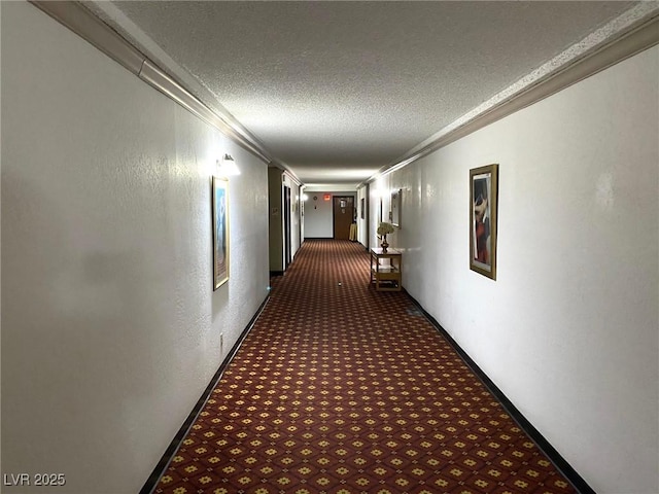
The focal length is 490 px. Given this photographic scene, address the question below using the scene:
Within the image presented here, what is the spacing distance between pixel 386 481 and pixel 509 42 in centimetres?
253

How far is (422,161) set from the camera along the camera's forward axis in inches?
287

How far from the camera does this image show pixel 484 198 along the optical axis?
14.3ft

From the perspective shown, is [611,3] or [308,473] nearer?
[611,3]

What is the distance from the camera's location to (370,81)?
3.39m

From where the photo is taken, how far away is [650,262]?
83.2 inches

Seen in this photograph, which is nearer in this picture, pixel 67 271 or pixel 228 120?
pixel 67 271

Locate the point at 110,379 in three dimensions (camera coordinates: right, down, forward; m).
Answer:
(-1.00, 0.61, 2.24)

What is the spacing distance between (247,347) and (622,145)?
14.2ft

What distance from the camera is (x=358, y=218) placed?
20219mm

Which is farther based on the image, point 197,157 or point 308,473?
point 197,157

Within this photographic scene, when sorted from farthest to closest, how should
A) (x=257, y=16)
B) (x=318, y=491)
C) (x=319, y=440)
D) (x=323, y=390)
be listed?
(x=323, y=390) → (x=319, y=440) → (x=318, y=491) → (x=257, y=16)

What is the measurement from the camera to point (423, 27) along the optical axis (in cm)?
232

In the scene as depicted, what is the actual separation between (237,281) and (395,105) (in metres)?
2.69

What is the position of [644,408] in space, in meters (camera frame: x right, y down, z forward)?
(1.40, 0.72, 2.17)

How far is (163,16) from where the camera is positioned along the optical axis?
218 cm

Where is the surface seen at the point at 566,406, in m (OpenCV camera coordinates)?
(1.42, 0.95, 2.91)

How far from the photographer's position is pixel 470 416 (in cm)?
373

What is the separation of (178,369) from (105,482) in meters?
1.18

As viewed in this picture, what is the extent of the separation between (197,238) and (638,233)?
289 cm

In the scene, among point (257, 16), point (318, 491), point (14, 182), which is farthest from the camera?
point (318, 491)

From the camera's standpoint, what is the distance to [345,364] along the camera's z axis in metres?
4.96

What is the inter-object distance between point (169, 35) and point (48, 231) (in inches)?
49.3
